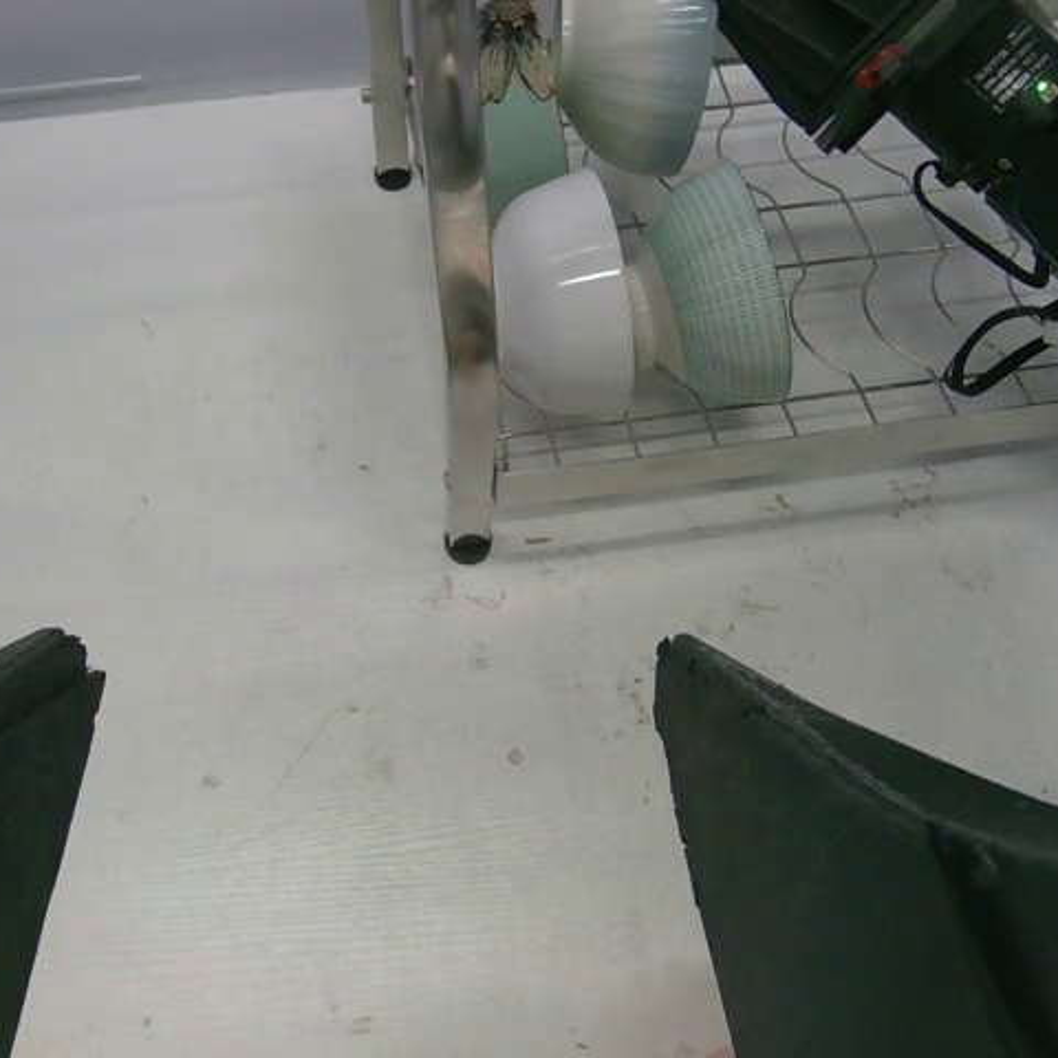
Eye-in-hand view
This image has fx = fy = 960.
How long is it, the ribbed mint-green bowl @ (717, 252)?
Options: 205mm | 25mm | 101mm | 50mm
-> 101mm
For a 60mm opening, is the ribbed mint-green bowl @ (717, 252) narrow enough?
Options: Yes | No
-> Yes
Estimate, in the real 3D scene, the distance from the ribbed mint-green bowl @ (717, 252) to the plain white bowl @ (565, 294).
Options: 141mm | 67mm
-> 67mm
